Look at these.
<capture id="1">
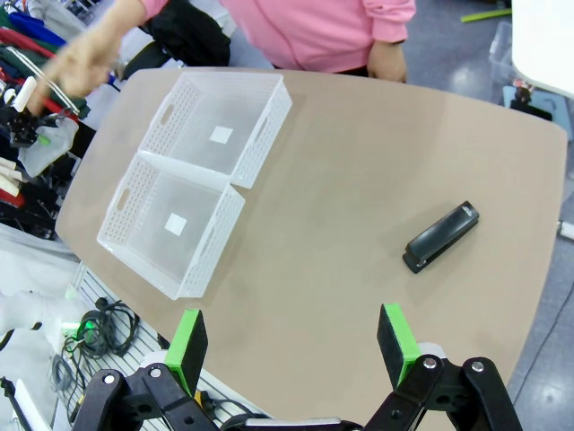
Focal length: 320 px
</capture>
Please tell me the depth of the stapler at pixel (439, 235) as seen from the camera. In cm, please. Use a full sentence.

The estimated depth of the stapler at pixel (439, 235) from the camera is 38.1 cm.

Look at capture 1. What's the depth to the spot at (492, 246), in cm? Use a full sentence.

The image puts the spot at (492, 246) at a depth of 39.0 cm.

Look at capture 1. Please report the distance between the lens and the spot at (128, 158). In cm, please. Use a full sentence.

Along the camera's viewing axis, the spot at (128, 158) is 78.5 cm out.

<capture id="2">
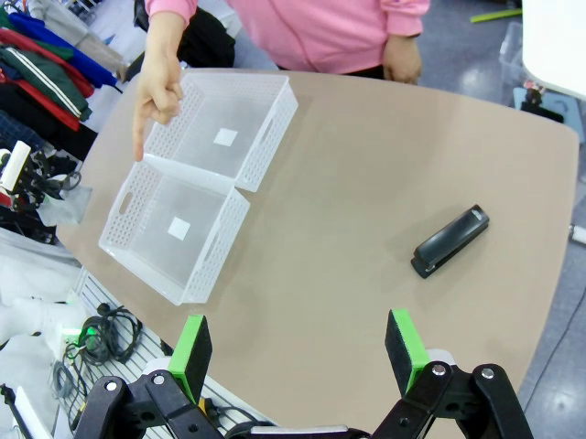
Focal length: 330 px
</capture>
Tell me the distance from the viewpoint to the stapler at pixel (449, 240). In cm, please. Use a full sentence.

The range from the camera to the stapler at pixel (449, 240) is 38.0 cm.

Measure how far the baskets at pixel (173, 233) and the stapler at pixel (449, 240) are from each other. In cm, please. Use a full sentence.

The direct distance between the baskets at pixel (173, 233) and the stapler at pixel (449, 240) works out to 50.2 cm.

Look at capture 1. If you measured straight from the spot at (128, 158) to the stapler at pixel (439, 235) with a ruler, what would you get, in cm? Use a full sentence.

The spot at (128, 158) and the stapler at pixel (439, 235) sit about 76.0 cm from each other.

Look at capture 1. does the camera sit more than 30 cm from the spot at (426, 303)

yes

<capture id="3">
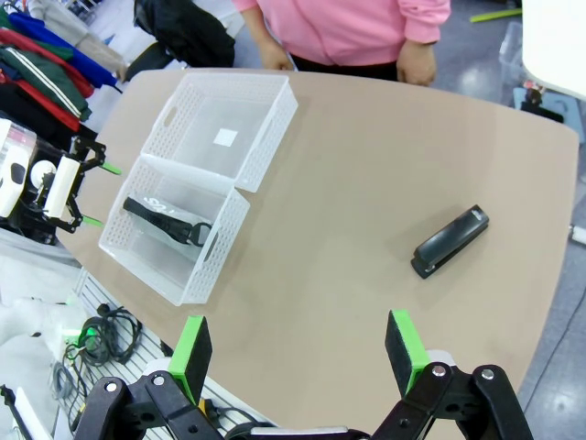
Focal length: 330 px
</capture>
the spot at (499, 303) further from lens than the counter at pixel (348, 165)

no

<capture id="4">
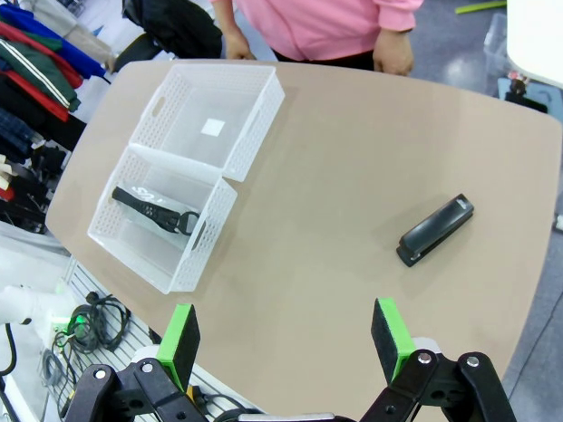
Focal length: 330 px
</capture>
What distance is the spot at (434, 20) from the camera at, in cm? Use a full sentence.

The image puts the spot at (434, 20) at a depth of 158.0 cm.

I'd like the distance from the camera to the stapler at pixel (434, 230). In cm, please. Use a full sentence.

The camera is separated from the stapler at pixel (434, 230) by 38.0 cm.

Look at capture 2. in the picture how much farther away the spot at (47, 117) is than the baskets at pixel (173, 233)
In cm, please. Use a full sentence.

The depth of the spot at (47, 117) exceeds that of the baskets at pixel (173, 233) by 80.3 cm.

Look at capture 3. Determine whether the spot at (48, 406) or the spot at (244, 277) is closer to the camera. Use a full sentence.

For the spot at (48, 406) versus the spot at (244, 277), closer to the camera is the spot at (244, 277).

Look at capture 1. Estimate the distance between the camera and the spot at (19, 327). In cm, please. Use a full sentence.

The distance between the lens and the spot at (19, 327) is 66.1 cm.

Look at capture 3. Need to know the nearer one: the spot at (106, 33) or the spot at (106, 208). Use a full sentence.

Weighing the spot at (106, 33) against the spot at (106, 208) for camera distance, the nearer is the spot at (106, 208).

